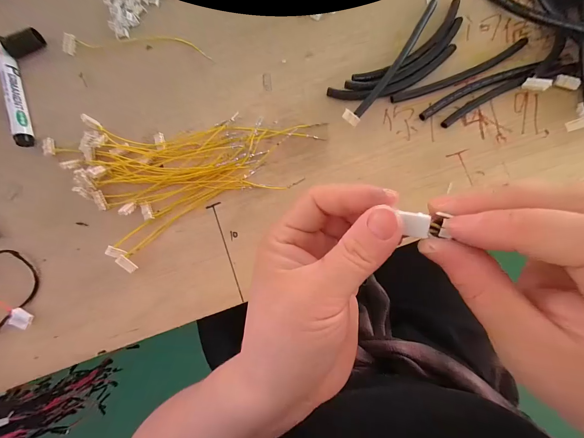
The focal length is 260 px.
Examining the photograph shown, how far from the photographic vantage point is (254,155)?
0.26 metres

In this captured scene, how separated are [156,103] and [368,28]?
0.24m

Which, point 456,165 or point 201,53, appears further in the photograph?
point 201,53

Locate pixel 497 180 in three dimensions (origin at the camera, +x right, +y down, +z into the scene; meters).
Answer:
(0.199, -0.037, 0.251)

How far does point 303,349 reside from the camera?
0.11 metres

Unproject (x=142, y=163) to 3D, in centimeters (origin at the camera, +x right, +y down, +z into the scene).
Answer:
(-15.4, -5.7, 26.7)

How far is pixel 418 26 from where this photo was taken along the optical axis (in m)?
0.26

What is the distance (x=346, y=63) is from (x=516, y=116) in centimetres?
17.5

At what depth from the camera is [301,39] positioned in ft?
0.90

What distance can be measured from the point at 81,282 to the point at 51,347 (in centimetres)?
7.0

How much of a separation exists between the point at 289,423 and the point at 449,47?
34.6 cm

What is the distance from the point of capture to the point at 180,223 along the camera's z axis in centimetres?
26.6

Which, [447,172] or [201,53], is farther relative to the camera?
[201,53]

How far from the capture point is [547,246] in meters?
0.08

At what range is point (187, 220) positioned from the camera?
0.27m

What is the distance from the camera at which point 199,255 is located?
265 mm

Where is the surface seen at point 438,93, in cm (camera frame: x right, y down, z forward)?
(14.8, -12.7, 26.2)

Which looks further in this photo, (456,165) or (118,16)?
(118,16)

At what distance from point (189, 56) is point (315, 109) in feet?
0.49

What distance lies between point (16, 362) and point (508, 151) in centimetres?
53.7

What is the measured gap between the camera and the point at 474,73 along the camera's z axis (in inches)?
10.20
